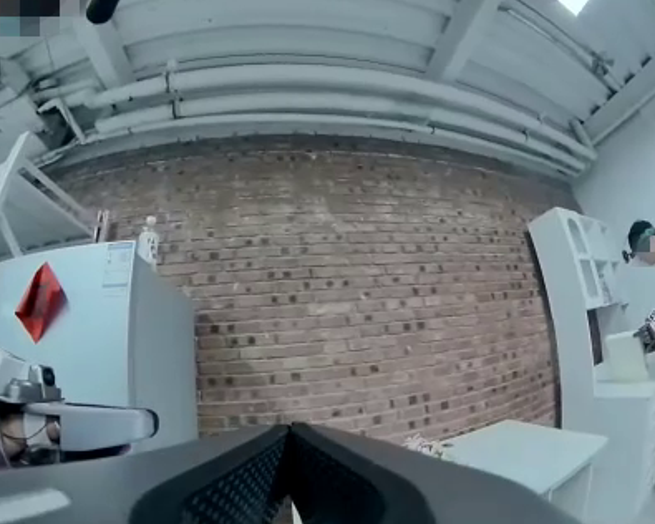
Can you tell if the point at (x=362, y=151) is more than 8 ft away from the camera?
(A) Yes (B) No
B

Could you work out the distance between the point at (x=208, y=408) and the point at (x=116, y=324)?
(A) 2.2 ft (B) 5.9 ft (C) 1.4 ft (D) 3.6 ft
A

how far is the point at (x=60, y=234) from the point at (x=244, y=206) in real life
(A) 13.3 ft (B) 6.6 ft (C) 3.3 ft
C

The point at (x=426, y=242) to the point at (x=387, y=206), how far?
(A) 0.6 ft (B) 1.0 ft
B

Depth comparison between the point at (x=387, y=206) and the point at (x=116, y=324): which is farther?
(A) the point at (x=116, y=324) (B) the point at (x=387, y=206)
B

Which is nearer to us in this shot, the point at (x=208, y=408) or the point at (x=244, y=206)?
(A) the point at (x=208, y=408) (B) the point at (x=244, y=206)
A

Where along the depth axis is the point at (x=426, y=242), counting from the camera?
(A) 3.2 ft (B) 4.6 ft
B

What's the distance from my viewpoint to the point at (x=60, y=234)?
(A) 2.9 ft (B) 1.4 ft
A

